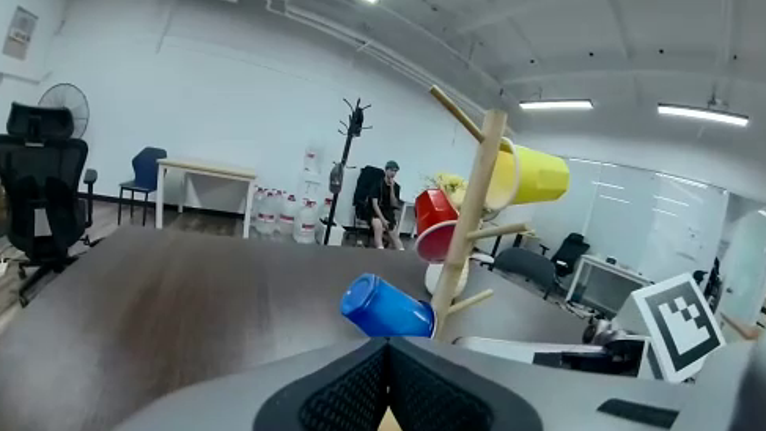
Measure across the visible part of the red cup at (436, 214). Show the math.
Real size ≈ 8.7 cm
Edge pixels: (436, 189), (436, 261)
Apparent size = 261 - 189 = 72 px
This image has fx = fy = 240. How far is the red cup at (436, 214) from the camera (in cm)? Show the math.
Depth = focal length · real size / apparent size = 240 · 8.7 / 72 = 29.0 cm
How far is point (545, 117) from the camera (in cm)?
411.1
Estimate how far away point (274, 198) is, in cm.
278.2
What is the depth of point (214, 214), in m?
2.789
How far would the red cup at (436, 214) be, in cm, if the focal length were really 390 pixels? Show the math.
Depth = focal length · real size / apparent size = 390 · 8.7 / 72 = 47.1 cm
